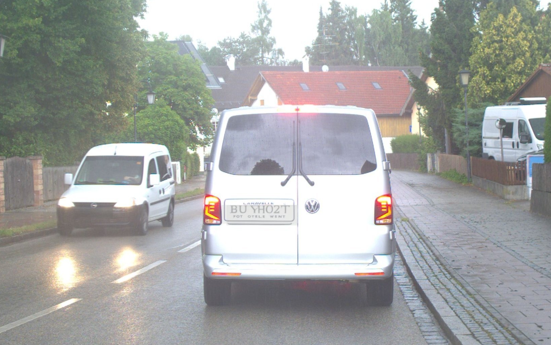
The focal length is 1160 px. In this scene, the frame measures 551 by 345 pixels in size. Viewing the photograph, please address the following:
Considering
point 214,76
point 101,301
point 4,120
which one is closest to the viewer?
point 101,301

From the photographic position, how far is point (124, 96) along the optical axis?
128 ft

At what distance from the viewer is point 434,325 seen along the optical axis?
10.3 metres

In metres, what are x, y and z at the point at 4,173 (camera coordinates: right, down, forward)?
(-6.87, 0.02, 29.30)

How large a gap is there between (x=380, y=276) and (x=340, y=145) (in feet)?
4.01

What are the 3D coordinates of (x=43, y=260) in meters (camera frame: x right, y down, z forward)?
(-3.35, 1.26, 16.69)

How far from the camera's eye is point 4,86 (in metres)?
31.1

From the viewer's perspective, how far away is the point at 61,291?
12.8 meters

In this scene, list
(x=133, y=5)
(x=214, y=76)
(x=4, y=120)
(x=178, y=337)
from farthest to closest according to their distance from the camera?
1. (x=214, y=76)
2. (x=133, y=5)
3. (x=4, y=120)
4. (x=178, y=337)

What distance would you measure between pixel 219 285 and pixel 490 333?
2.58m

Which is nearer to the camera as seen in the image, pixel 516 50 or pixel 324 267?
pixel 324 267

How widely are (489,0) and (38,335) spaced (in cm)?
4245

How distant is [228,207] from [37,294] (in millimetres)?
3468

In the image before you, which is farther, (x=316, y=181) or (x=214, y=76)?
(x=214, y=76)

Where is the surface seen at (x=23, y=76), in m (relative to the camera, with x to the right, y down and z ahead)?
(-6.96, -2.65, 31.96)

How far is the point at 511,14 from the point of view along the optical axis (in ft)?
153

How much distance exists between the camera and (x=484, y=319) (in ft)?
32.7

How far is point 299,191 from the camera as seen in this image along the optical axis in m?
10.5

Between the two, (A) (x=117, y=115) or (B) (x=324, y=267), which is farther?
(A) (x=117, y=115)

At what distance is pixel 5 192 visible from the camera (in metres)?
29.3

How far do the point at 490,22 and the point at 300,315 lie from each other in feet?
128

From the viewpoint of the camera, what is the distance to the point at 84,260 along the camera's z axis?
16.4m

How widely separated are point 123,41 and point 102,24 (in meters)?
0.83
